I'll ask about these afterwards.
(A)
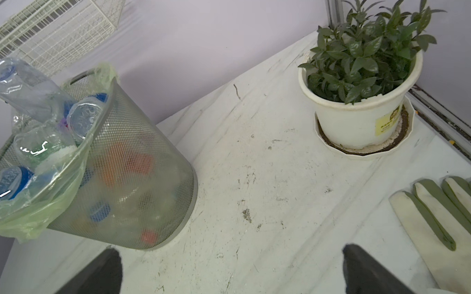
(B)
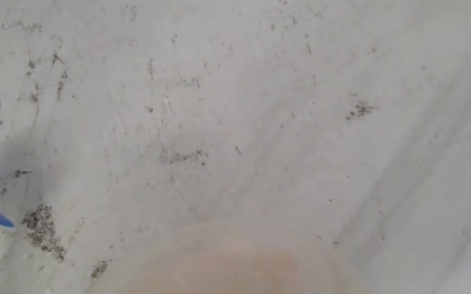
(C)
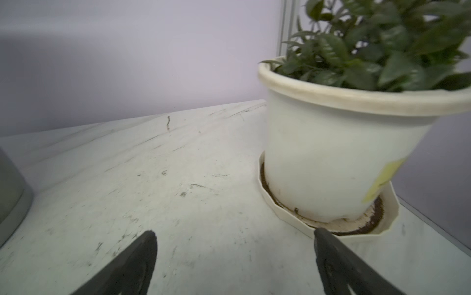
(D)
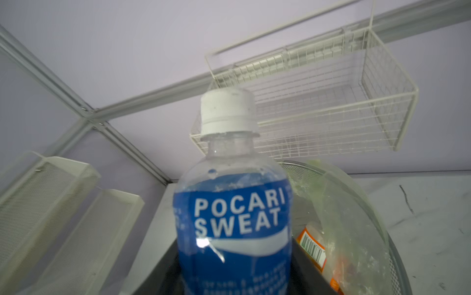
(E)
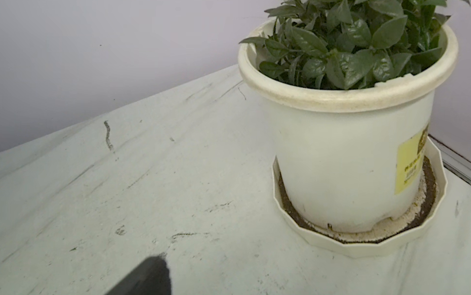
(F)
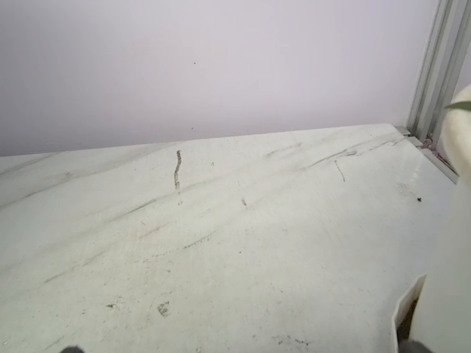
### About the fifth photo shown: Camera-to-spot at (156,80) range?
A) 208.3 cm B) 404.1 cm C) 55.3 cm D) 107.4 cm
C) 55.3 cm

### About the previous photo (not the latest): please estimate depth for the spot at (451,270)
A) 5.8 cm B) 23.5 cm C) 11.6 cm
B) 23.5 cm

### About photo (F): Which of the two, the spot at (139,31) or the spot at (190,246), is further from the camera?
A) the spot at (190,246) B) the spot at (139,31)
B) the spot at (139,31)

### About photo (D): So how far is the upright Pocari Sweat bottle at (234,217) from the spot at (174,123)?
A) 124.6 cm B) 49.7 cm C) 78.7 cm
B) 49.7 cm

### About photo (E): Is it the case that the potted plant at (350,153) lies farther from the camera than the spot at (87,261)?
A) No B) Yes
A) No

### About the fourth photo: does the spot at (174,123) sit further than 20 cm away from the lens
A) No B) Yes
B) Yes

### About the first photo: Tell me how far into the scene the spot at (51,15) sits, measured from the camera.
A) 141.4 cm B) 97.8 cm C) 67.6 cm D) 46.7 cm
D) 46.7 cm

